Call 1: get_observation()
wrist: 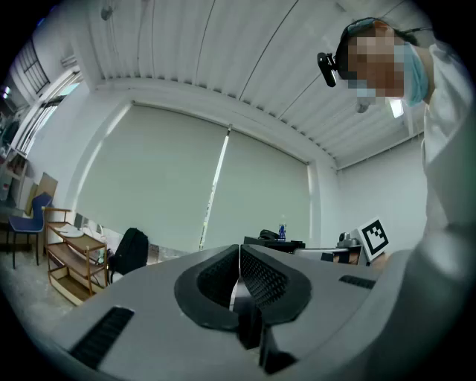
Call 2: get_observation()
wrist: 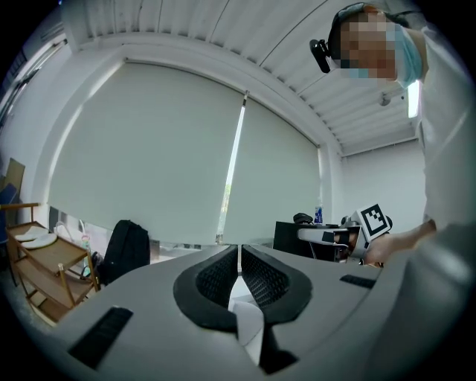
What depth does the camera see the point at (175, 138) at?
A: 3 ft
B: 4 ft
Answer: A: 3 ft
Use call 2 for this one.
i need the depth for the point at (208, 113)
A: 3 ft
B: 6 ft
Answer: A: 3 ft
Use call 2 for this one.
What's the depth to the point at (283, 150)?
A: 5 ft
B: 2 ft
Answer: A: 5 ft
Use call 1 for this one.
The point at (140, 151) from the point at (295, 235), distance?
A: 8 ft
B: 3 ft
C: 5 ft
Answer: A: 8 ft
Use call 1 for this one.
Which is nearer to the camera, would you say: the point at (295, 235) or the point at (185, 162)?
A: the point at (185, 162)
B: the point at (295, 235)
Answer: A: the point at (185, 162)
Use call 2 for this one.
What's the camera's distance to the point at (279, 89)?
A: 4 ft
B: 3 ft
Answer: A: 4 ft
